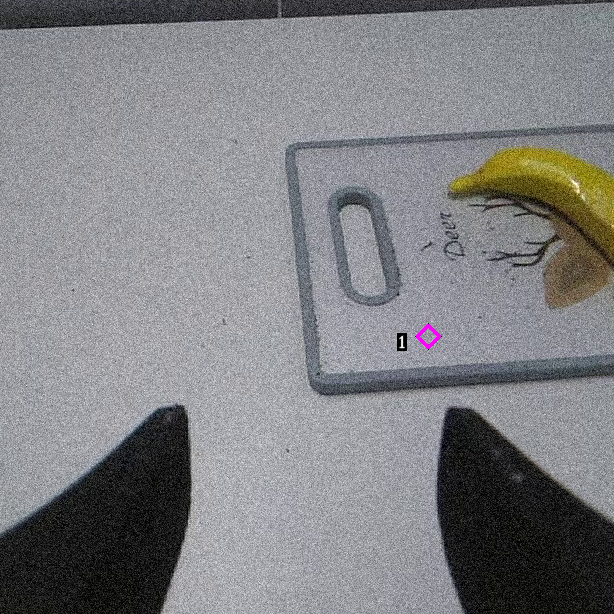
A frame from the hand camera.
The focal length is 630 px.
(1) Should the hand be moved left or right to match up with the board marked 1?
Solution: Right.
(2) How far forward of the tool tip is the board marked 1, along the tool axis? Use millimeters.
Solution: 257mm.
